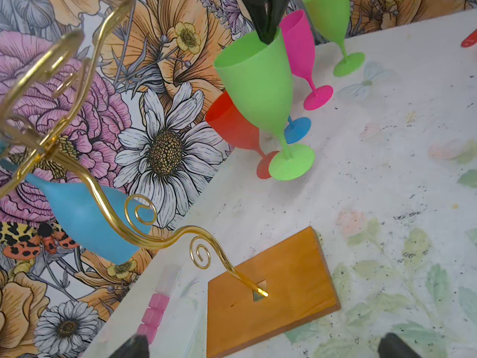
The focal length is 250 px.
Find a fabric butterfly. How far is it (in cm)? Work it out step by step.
Location: (24, 239)
Edges: (32, 226), (32, 258)
Apparent span = 258 - 226 = 32 px
True span: about 6.4 cm
Depth = focal length * true span / apparent span = 250 * 6.4 / 32 = 50.0 cm
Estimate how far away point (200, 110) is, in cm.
64.8
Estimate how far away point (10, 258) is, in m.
0.502
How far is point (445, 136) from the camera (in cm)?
36.4
